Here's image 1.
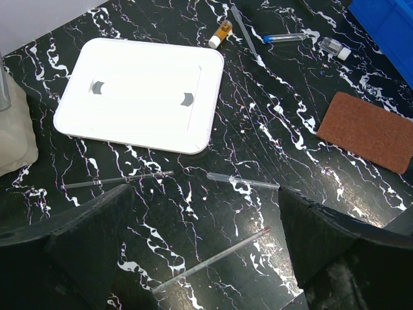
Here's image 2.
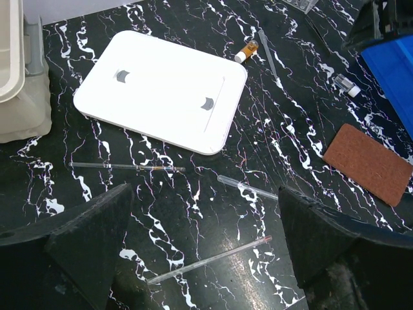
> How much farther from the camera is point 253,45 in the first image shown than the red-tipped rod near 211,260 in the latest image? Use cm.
11.6 centimetres
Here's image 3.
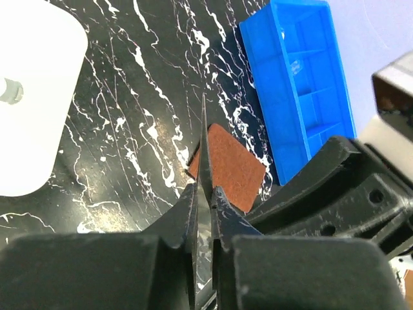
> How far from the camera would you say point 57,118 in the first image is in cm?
46.1 centimetres
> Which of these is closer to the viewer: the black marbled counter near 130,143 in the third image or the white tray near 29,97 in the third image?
the white tray
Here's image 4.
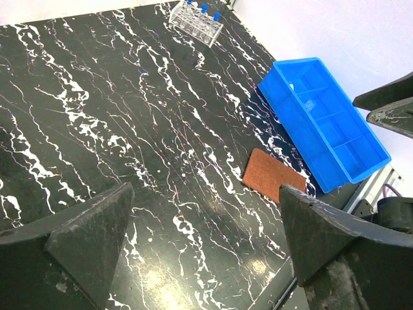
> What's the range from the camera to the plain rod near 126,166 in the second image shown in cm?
43.8 centimetres
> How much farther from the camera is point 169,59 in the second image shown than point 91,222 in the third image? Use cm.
21.2 centimetres
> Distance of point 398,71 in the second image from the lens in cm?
49.8 centimetres
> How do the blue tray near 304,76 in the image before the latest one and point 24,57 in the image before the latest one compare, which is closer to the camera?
point 24,57 in the image before the latest one
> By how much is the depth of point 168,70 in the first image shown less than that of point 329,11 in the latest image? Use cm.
19.5 centimetres
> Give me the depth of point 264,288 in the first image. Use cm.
36.9 centimetres
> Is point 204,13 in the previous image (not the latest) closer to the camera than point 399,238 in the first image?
nope
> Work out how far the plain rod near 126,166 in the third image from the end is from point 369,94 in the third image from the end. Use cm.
52.7 centimetres
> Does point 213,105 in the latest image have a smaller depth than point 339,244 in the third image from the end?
nope
